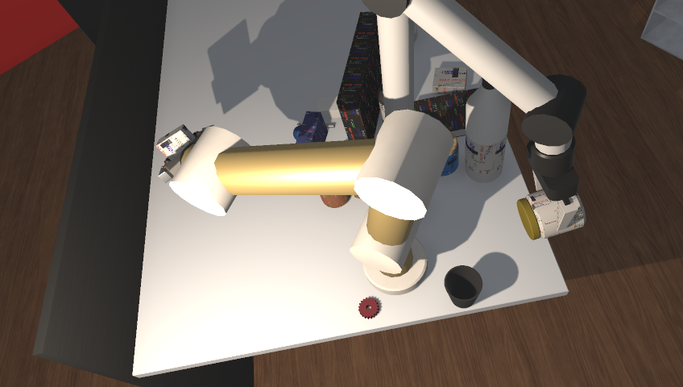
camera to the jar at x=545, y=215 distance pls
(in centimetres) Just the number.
86
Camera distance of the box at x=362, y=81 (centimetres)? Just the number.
113
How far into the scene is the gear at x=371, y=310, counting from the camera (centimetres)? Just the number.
104
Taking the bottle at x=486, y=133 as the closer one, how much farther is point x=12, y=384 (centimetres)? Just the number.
103
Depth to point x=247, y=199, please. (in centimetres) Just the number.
128
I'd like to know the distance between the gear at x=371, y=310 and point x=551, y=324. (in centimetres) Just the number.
96
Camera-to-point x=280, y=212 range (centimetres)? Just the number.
123
